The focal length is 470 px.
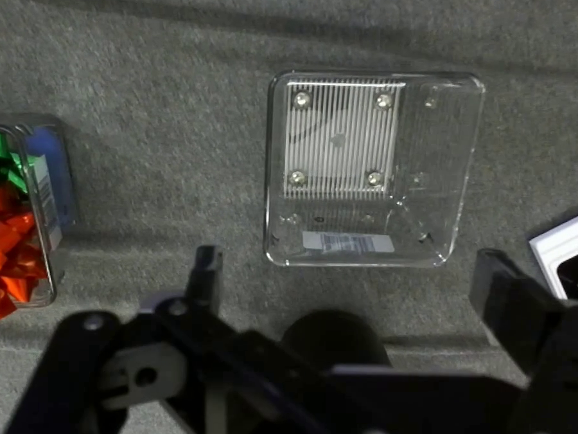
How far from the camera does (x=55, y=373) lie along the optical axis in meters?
0.089

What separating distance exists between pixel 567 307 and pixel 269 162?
0.209 metres

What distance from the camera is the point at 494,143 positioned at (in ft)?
1.037

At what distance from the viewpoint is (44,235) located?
0.250 meters

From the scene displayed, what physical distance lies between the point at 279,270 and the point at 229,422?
9.55 inches

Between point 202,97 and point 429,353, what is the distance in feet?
0.864

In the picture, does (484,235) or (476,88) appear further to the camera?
(484,235)

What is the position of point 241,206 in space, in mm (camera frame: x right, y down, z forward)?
(-32, -7, 320)

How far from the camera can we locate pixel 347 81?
0.290 metres

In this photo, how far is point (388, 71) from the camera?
29.2cm

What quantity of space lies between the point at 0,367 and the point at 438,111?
0.371 metres

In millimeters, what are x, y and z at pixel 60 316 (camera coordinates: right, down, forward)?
(-170, 74, 342)

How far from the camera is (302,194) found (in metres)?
0.318

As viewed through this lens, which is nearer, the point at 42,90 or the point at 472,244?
the point at 42,90

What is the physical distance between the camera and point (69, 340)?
0.323 feet

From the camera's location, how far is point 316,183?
315mm

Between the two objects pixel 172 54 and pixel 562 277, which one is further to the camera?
pixel 562 277

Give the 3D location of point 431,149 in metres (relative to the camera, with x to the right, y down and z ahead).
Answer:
(0.093, -0.044, 0.313)

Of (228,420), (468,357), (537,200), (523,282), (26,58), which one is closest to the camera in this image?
(228,420)

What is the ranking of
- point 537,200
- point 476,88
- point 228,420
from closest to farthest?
point 228,420, point 476,88, point 537,200

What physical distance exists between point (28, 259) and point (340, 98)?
0.203m

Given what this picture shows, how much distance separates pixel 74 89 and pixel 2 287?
0.405 ft

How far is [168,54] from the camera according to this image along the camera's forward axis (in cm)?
27.7
